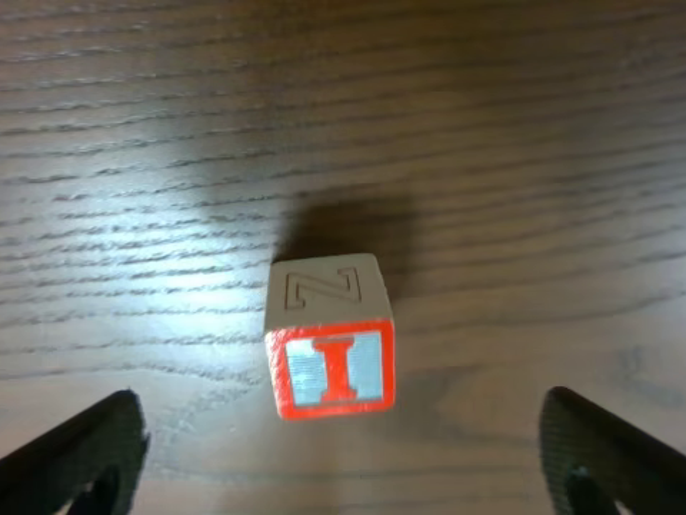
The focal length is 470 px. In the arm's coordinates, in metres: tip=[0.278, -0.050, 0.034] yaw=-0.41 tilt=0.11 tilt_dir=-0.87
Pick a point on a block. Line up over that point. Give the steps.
Block: at (330, 338)
Spot straight below the gripper: (326, 366)
Gap right in the picture ≈ 0.002 m
Gap up in the picture ≈ 0.008 m
Picture right, in the arm's axes = (cos(yaw), sin(yaw)) = (cos(-0.41), sin(-0.41)) = (0.917, -0.399)
Picture up, in the arm's axes = (-sin(yaw), cos(yaw)) = (0.399, 0.917)
Move = gap right * picture right + gap up * picture up = 0.002 * (0.917, -0.399) + 0.008 * (0.399, 0.917) = (0.005, 0.007) m
Goal = tip + move = (0.278, -0.050) + (0.005, 0.007) = (0.283, -0.043) m
Length of the move = sqrt(0.005^2 + 0.007^2) = 0.009 m
Lined up already (within 0.02 m)? 0.009 < 0.02, so yes
